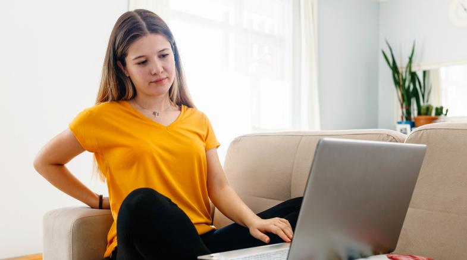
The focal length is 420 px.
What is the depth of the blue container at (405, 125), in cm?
472.7
